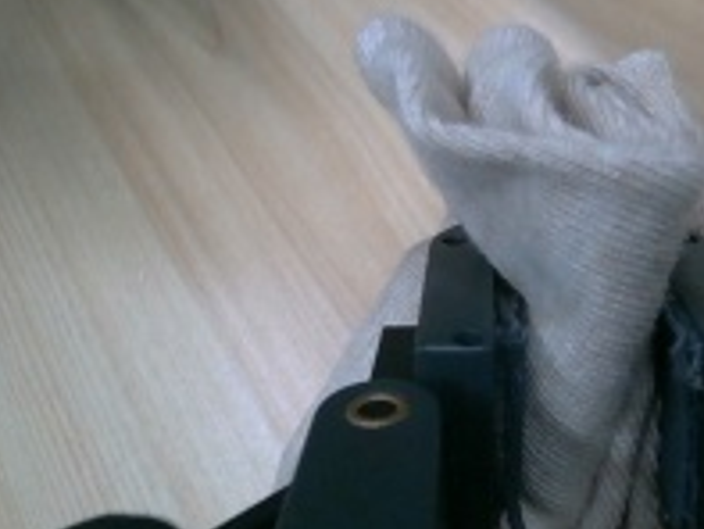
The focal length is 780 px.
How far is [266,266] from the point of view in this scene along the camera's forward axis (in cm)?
19.7

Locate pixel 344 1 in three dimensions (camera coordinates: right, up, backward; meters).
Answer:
(-0.001, 0.074, -0.220)

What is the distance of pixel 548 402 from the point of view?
0.082 meters

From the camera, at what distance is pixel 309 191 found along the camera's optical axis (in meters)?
0.200

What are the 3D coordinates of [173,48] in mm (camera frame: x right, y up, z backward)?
(-52, 65, -243)

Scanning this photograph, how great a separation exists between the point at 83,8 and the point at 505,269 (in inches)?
8.98

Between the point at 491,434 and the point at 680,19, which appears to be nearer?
the point at 491,434

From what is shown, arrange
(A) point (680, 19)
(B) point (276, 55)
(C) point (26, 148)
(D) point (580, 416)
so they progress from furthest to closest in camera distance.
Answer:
(C) point (26, 148)
(B) point (276, 55)
(A) point (680, 19)
(D) point (580, 416)

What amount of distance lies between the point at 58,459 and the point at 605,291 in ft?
0.532

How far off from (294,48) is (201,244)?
61mm

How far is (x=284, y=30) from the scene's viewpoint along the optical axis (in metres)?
0.226

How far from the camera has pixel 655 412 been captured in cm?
8.4

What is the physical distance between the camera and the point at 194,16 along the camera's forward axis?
0.803 ft

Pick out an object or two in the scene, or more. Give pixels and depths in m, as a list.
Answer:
- bunched beige cloth (569, 201): 0.077 m

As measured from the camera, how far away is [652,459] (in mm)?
84

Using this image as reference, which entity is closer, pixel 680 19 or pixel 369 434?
pixel 369 434

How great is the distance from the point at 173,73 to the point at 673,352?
194mm

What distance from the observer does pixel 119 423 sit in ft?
0.650
